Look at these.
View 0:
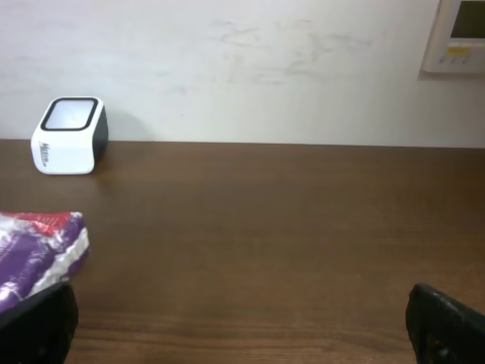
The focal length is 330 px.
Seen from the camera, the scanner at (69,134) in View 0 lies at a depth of 48 cm.
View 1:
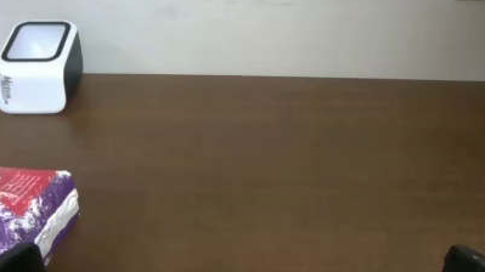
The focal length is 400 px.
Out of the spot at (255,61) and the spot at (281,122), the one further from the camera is the spot at (255,61).
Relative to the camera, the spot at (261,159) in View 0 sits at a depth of 58 cm.
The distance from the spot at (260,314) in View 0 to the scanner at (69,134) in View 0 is 38 cm.
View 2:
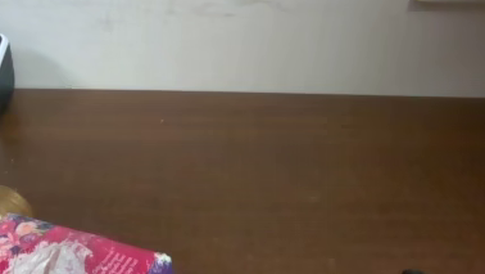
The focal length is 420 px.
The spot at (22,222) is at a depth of 27 cm.
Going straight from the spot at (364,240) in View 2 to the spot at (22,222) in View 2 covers 28 cm.
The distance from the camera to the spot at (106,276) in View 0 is 33 cm.
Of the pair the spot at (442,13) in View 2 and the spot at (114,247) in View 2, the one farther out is the spot at (442,13) in View 2.
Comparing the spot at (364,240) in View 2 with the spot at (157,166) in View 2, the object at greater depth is the spot at (157,166) in View 2.
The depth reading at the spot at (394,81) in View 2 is 68 cm.
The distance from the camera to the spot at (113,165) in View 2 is 44 cm.
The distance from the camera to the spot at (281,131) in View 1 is 49 cm.
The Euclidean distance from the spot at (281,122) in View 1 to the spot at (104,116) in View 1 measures 23 cm.
